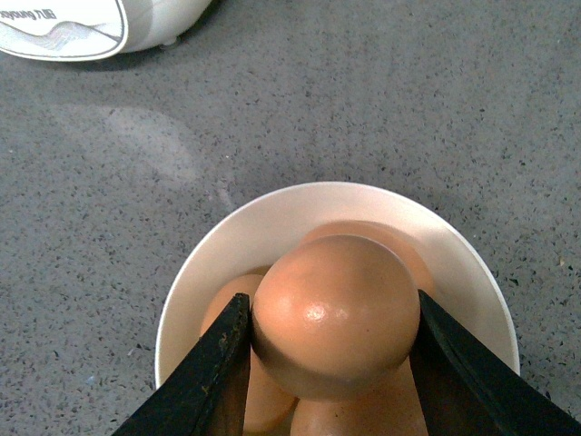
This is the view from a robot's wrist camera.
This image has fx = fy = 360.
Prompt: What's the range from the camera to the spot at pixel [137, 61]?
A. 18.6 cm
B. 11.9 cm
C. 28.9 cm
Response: C.

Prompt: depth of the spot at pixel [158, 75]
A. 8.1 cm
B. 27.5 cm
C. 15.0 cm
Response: B.

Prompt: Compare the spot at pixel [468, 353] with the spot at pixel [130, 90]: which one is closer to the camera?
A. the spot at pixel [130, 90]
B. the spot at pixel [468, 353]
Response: B.

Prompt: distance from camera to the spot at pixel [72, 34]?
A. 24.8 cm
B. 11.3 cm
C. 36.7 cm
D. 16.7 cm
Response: A.

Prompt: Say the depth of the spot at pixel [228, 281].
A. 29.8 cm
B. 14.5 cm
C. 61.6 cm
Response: B.

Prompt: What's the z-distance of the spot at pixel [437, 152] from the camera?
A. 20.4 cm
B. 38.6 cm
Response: A.

